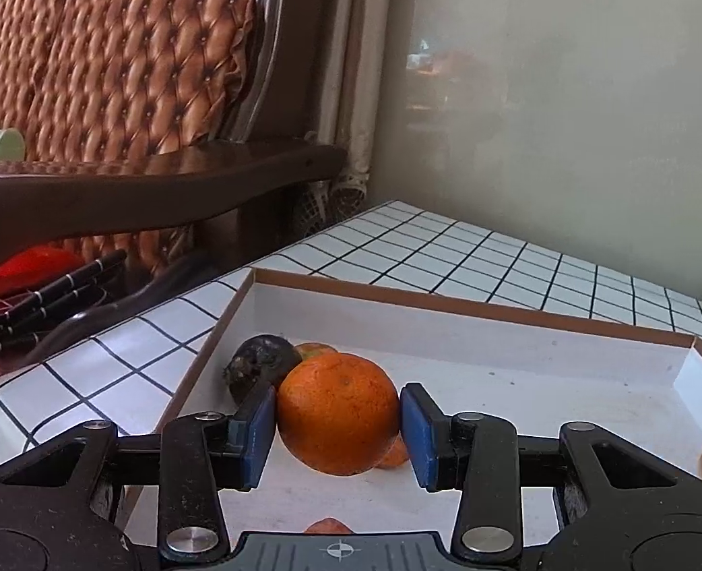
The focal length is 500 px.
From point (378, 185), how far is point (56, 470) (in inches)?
26.25

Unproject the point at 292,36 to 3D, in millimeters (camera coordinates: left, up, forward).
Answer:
(69, 296, 546)

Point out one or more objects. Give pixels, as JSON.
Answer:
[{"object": "tray", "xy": [475, 301]}]

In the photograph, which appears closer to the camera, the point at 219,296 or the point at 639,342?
the point at 639,342

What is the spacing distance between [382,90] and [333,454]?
0.623 m

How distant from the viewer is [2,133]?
0.669 meters

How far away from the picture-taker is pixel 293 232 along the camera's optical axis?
66.0 centimetres

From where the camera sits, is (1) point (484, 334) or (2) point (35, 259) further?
(2) point (35, 259)

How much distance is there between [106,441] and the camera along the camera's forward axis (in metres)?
0.084

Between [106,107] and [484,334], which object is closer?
[484,334]

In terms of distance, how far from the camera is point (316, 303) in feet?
1.030

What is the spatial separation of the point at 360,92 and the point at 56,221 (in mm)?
453

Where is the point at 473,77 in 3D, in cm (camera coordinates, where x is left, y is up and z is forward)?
(-16.0, 26.8, 60.1)

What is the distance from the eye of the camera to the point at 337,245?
493 millimetres

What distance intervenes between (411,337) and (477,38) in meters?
0.454

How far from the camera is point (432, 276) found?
18.18 inches

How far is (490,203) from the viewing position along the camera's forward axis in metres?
0.642

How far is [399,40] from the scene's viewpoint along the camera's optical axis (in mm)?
629
